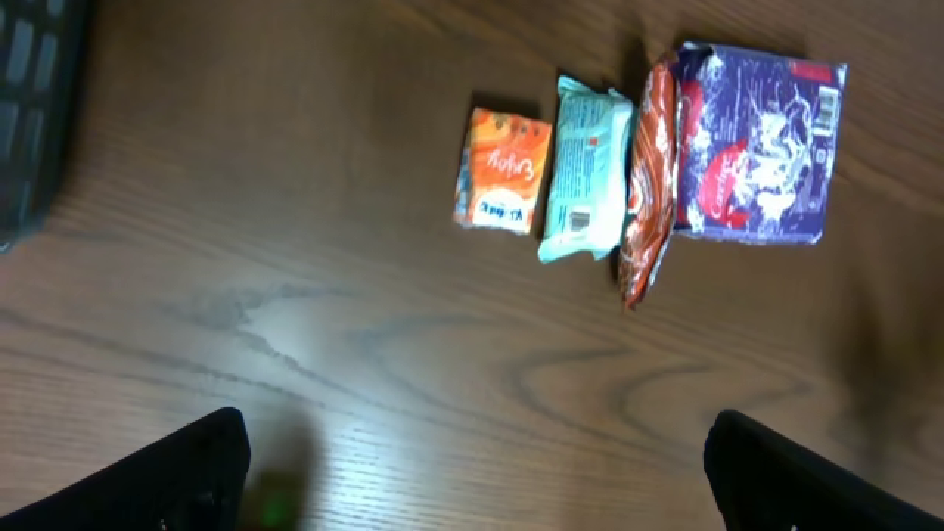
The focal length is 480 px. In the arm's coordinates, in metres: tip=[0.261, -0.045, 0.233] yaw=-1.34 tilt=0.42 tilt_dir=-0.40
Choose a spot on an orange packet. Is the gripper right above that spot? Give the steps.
Orange packet: pixel (506, 139)
Where the gripper would land: (383, 271)
Offset right in the picture: about 0.076 m
Offset up in the picture: about 0.089 m
Picture right, in the arm's axes = (cos(yaw), sin(yaw)) = (cos(-1.34), sin(-1.34)) = (0.229, -0.973)
Picture up, in the arm's axes = (-sin(yaw), cos(yaw)) = (0.973, 0.229)
Move = offset right * picture right + offset up * picture up = 0.076 * (0.229, -0.973) + 0.089 * (0.973, 0.229) = (0.104, -0.054) m
Goal = tip + move = (0.261, -0.045) + (0.104, -0.054) = (0.365, -0.099) m
Length of the move = sqrt(0.104^2 + (-0.054)^2) = 0.117 m
Lined up (within 0.02 m)? 0.117 >= 0.02, so no
